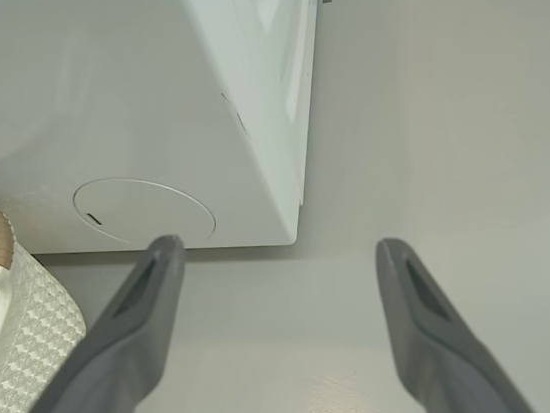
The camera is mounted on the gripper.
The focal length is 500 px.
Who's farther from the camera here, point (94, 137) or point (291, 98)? point (291, 98)
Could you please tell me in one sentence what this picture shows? The picture shows the lower corner of a white appliance that looks like a washing machine, standing on a plain floor with a gripper's two fingers in the foreground.
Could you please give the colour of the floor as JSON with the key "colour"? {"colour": "grey"}
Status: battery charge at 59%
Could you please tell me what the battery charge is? The battery charge is 59%.
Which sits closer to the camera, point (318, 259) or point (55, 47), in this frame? point (55, 47)
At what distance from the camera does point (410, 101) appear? 20.9 inches
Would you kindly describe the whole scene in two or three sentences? A white appliance with a round cover near its base stands on a smooth grey floor. Part of a white, woven-textured container is visible at the lower left. Two grey gripper fingers reach in from the bottom of the view, with nothing held between them.
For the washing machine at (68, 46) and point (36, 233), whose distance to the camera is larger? point (36, 233)
